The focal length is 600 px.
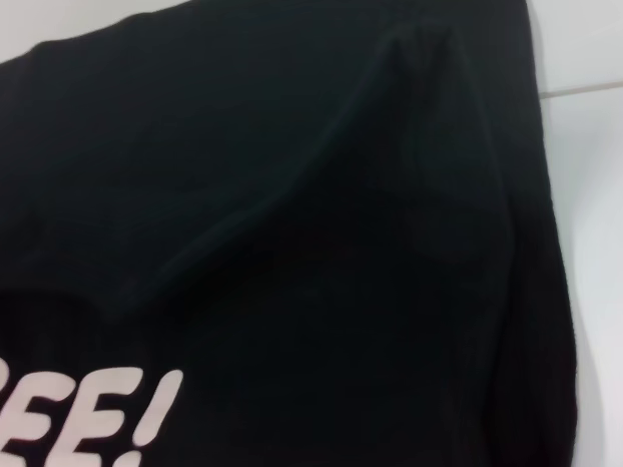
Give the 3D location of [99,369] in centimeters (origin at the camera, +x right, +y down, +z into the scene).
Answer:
(-10.2, 6.6, 29.7)

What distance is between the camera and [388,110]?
1.066 feet

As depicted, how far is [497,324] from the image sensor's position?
24.1 cm

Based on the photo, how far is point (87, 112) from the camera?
44.5 centimetres

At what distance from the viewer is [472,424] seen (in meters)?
0.222

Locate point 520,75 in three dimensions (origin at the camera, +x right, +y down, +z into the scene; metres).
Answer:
(0.110, -0.083, 0.320)

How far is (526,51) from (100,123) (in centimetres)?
28.2

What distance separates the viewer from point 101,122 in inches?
16.90

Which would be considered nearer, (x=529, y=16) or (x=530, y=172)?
(x=530, y=172)

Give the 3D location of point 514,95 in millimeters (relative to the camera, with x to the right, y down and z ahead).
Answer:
(105, -71, 314)

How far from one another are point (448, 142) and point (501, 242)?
0.068m

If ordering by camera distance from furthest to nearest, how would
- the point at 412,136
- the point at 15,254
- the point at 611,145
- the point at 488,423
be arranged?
the point at 15,254 → the point at 412,136 → the point at 611,145 → the point at 488,423

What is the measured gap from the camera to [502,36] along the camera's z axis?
1.122ft

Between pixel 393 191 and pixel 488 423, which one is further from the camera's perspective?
pixel 393 191

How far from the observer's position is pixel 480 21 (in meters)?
0.352

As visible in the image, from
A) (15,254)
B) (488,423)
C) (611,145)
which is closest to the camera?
(488,423)

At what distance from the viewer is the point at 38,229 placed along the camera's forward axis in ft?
1.246

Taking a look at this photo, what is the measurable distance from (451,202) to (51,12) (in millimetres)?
500

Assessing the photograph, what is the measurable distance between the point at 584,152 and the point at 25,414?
288 millimetres

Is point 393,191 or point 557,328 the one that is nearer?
point 557,328

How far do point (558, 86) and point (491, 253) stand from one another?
101 millimetres

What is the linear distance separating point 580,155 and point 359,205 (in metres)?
0.103

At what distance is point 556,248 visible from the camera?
254 millimetres
